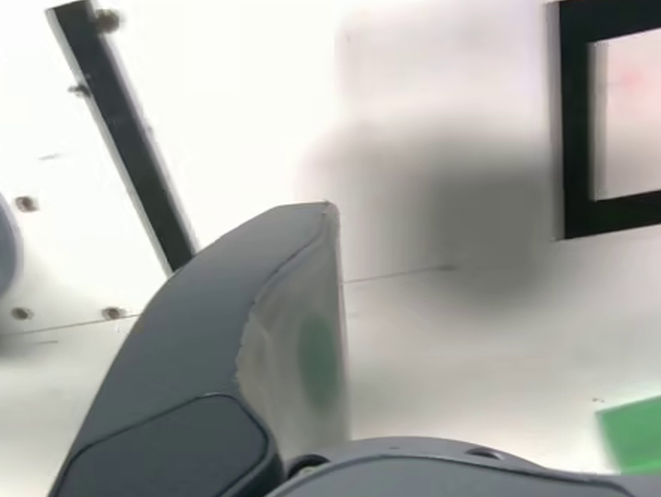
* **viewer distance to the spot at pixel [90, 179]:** 26.7 centimeters.
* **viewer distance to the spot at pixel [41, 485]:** 38.9 centimeters.
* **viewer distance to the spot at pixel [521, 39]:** 22.7 centimeters.
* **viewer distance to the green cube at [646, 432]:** 31.1 centimeters.
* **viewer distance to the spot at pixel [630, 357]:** 30.7 centimeters.
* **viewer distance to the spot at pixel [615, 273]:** 28.0 centimeters.
